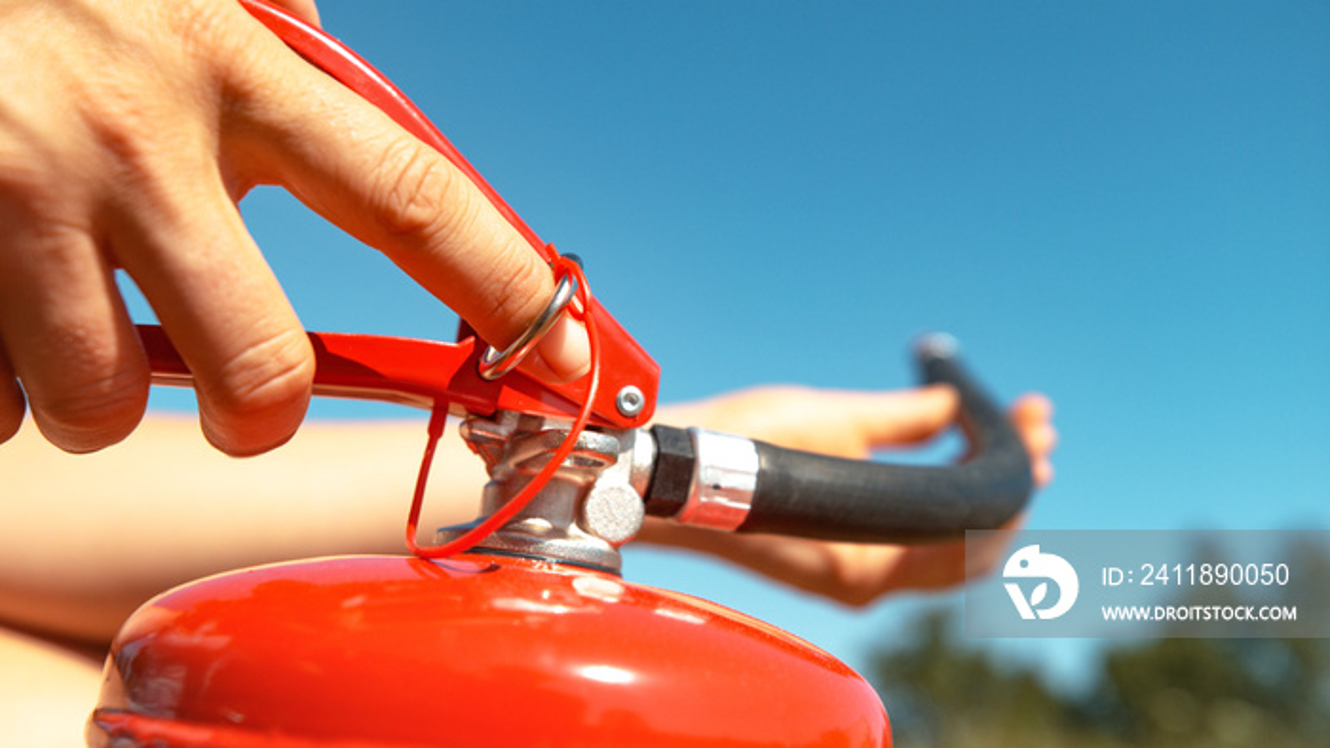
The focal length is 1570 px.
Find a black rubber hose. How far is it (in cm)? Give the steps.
Position in the image: (901, 485)
Edges: (738, 530), (1023, 447)
Apparent size = √((1023 - 738)² + (530 - 447)²) = 297 px
True size ≈ 13.5 cm
Distance = focal length × true size / apparent size = 1570 × 13.5 / 297 = 71.4 cm
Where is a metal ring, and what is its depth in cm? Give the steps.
Position in the image: (531, 335)
Edges: (485, 378), (576, 280)
Apparent size = √((576 - 485)² + (378 - 280)²) = 134 px
True size ≈ 4.6 cm
Distance = focal length × true size / apparent size = 1570 × 4.6 / 134 = 53.9 cm
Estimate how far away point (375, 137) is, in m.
0.503
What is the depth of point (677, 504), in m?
0.629
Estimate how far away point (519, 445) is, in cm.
58.6
